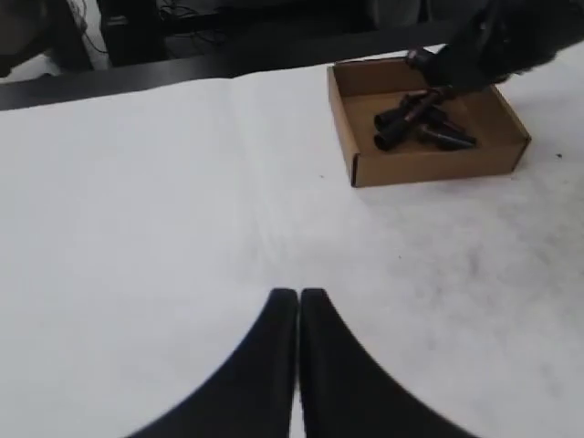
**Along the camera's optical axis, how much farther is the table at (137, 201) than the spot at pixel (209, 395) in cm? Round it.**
Approximately 34 cm

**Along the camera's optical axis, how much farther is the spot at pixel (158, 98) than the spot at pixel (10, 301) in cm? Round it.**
Approximately 19 cm

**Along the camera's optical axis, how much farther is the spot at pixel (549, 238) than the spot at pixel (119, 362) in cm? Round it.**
Approximately 6 cm

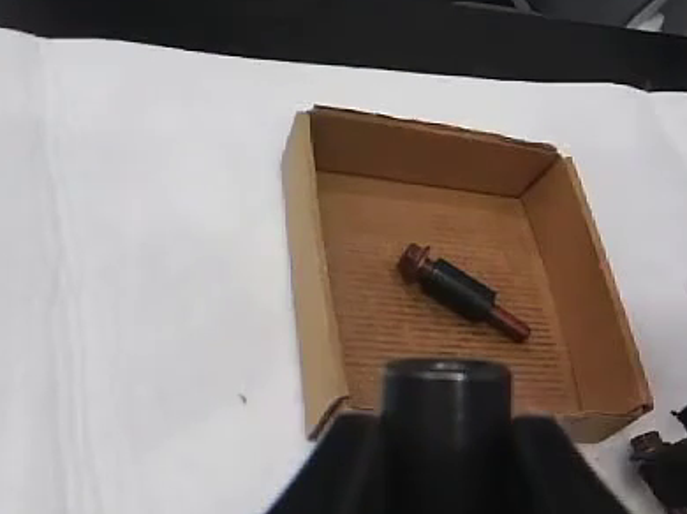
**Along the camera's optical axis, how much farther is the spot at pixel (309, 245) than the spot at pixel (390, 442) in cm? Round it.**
Approximately 27 cm

